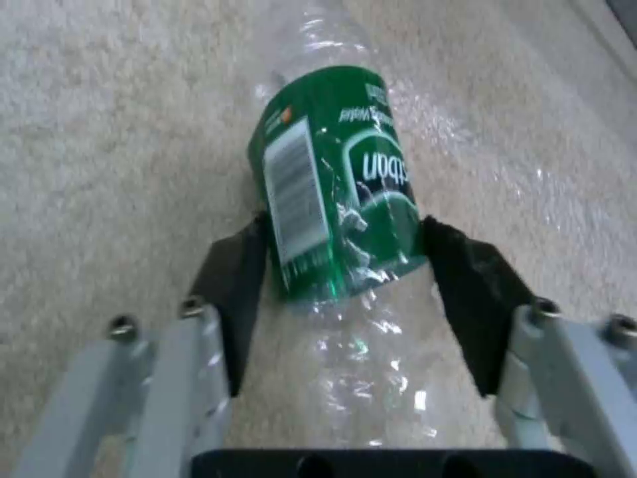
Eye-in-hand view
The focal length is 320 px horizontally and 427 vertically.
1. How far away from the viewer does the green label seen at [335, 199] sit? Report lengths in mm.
around 117 millimeters
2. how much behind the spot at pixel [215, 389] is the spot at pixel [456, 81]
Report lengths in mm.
around 190 millimeters
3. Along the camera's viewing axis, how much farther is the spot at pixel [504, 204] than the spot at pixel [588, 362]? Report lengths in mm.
around 193 millimeters
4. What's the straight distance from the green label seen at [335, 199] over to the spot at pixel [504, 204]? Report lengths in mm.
around 204 millimeters
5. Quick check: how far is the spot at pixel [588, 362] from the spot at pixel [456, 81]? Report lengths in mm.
around 243 millimeters
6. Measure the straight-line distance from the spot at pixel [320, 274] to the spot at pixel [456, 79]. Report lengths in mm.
around 220 millimeters
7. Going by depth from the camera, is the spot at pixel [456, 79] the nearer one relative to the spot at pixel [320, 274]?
no
